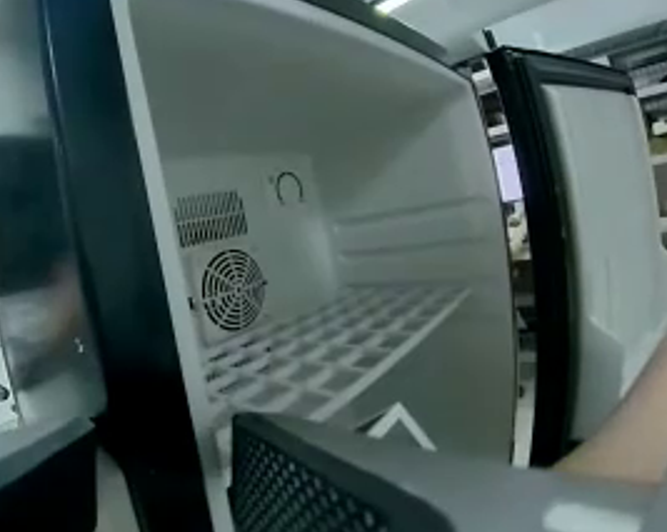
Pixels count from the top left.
[request] What's the front-to-back distance from pixel (98,300) to pixel (226,385), relative to the camera? Reply in plain English.
[reply] Roughly 167mm farther from the camera.
[request] Estimate how far from the lens pixel (106,278) is. Reply in plain English.
[reply] 88mm or so.
[request] Give me the direct distance from pixel (98,300) to pixel (418,236). Reply in plain English.
[reply] Best guess: 387mm.
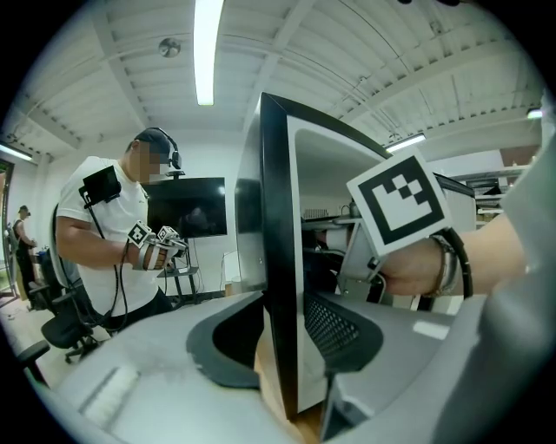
[request] Estimate how far from the lens pixel (207,122) is. Reply in plain English.
[reply] 1707mm or so.
[request] Give me the direct distance from pixel (198,146) to pixel (182,305). Reply in plain English.
[reply] Best guess: 2560mm.
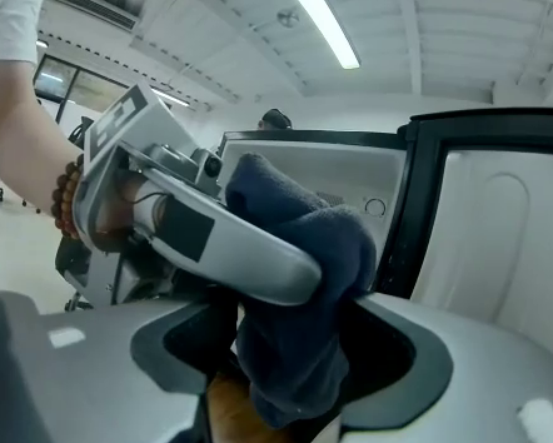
[request] Estimate how far from the lens pixel (113,195) is. Reply in plain English.
[reply] 106mm or so.
[request] Give me the direct distance from pixel (423,132) to pixel (113,195). Reply in plain English.
[reply] Best guess: 250mm.
